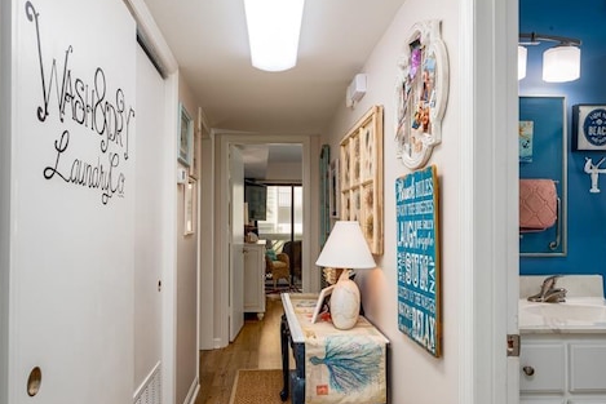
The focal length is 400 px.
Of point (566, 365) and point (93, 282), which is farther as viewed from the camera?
point (566, 365)

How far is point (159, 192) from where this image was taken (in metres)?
2.21

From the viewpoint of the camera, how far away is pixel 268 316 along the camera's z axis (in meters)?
5.57

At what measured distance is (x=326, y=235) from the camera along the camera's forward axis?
3986 millimetres

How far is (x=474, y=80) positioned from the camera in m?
1.15

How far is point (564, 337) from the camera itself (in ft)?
4.69

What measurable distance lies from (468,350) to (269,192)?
825 centimetres

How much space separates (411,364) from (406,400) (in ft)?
0.60

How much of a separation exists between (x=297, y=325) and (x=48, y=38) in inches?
64.6

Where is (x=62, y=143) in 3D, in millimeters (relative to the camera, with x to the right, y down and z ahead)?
(-621, -150, 1007)

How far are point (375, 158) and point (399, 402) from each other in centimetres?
114

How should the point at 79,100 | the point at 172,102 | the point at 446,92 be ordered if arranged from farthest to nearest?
1. the point at 172,102
2. the point at 446,92
3. the point at 79,100

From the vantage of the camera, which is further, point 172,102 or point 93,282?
point 172,102

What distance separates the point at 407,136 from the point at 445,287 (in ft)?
2.11

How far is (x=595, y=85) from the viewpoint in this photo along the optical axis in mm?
2051

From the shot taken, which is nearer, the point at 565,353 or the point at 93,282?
the point at 93,282

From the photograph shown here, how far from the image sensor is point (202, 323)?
159 inches

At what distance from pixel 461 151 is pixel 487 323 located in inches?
19.3

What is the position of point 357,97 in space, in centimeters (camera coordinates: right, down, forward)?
(33, -65, 254)

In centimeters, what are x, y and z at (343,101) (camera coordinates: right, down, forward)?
(30, -78, 317)

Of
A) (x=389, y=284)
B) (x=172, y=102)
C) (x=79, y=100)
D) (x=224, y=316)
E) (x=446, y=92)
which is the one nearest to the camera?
(x=79, y=100)

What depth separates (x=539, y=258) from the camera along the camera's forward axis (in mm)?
2020

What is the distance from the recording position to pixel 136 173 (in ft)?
5.81
